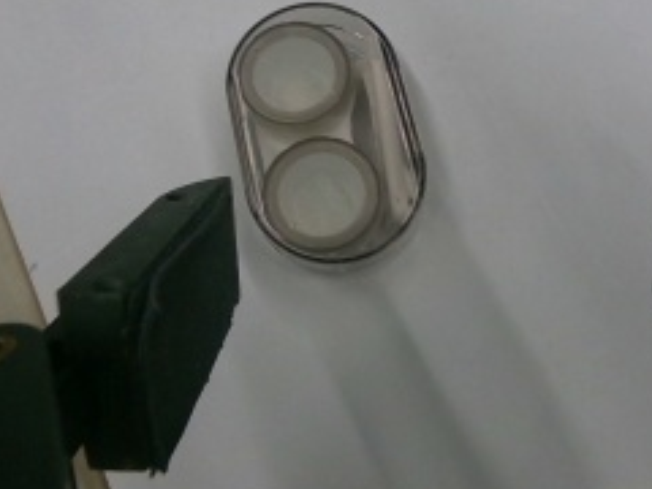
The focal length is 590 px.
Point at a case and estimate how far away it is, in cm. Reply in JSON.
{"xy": [324, 131], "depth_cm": 13.8}
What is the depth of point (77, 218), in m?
0.147
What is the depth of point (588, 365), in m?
0.138
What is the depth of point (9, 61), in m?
0.159
